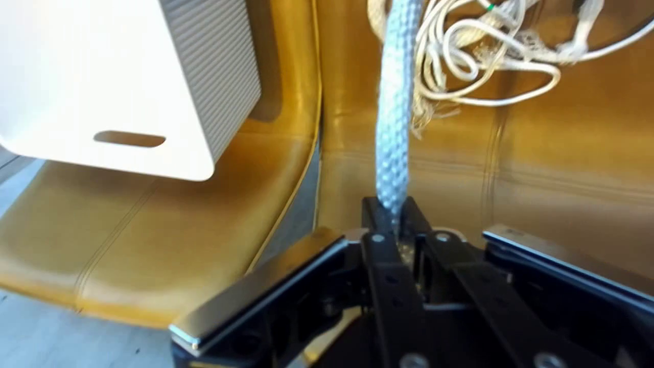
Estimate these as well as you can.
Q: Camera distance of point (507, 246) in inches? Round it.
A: 5 in.
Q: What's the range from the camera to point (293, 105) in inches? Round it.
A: 18 in.
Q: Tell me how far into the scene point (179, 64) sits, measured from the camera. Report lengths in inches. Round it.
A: 12 in.
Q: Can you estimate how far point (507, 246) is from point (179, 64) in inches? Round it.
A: 11 in.
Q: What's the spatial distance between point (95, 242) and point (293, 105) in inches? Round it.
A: 11 in.
